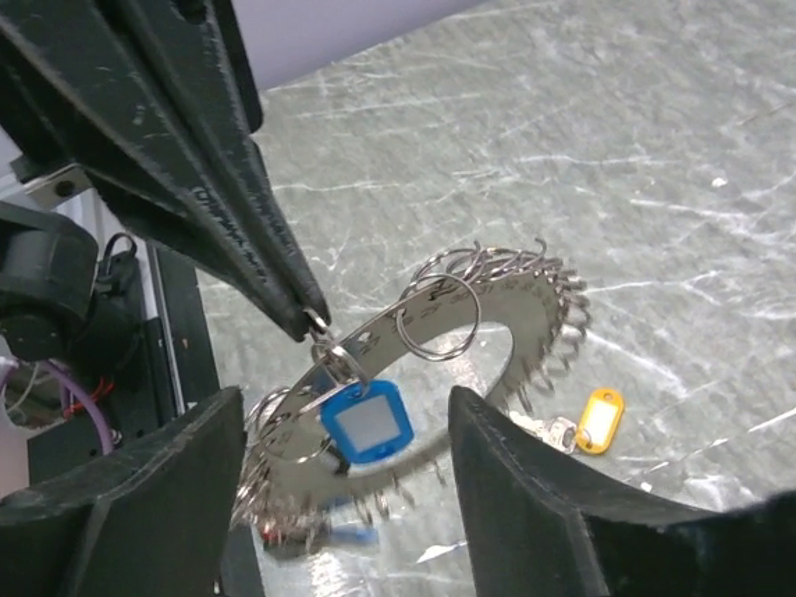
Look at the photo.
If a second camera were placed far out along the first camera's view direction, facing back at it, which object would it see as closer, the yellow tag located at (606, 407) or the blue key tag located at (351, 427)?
The yellow tag.

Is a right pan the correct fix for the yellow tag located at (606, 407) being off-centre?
Yes.

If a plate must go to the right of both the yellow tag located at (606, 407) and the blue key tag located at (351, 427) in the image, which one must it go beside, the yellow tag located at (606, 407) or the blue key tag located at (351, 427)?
The yellow tag.

